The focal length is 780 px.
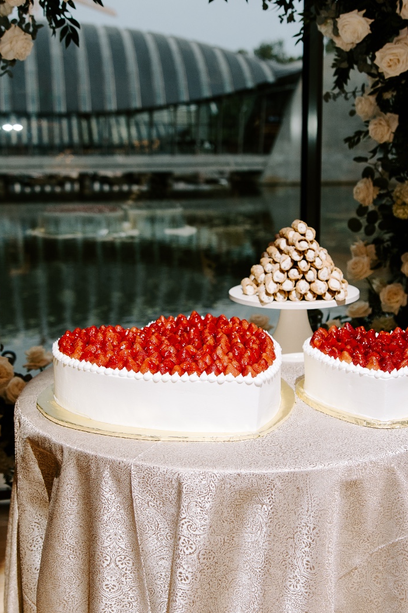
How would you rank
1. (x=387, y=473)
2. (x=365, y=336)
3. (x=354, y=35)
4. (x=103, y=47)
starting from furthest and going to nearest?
(x=103, y=47)
(x=354, y=35)
(x=365, y=336)
(x=387, y=473)

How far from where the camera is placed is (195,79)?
12.5ft

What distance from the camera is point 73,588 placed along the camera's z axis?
193cm

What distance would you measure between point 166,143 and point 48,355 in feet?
4.07

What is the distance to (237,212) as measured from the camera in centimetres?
416

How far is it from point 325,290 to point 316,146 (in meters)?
1.43

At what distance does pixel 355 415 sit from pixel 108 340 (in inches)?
26.1

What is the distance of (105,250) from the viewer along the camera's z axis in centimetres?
417

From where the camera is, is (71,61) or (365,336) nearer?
(365,336)

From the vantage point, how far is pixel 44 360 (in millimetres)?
3149

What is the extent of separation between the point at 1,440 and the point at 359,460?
181 centimetres

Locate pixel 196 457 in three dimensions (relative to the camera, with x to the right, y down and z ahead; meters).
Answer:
(-0.02, 0.34, 1.74)

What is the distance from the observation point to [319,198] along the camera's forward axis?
377 centimetres

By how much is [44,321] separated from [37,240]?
0.49 meters

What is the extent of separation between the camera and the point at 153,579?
5.93ft

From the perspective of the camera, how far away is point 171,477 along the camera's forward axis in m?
1.71

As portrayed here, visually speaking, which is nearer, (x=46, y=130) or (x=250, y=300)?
(x=250, y=300)

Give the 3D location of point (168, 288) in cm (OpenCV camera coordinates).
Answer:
(-19, -10, 432)

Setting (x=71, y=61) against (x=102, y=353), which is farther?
(x=71, y=61)

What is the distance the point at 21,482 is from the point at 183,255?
232cm

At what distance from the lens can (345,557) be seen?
1803 millimetres

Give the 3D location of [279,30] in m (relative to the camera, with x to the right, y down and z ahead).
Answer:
(0.36, -1.29, 3.66)

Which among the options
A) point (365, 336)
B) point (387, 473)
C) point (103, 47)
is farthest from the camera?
point (103, 47)
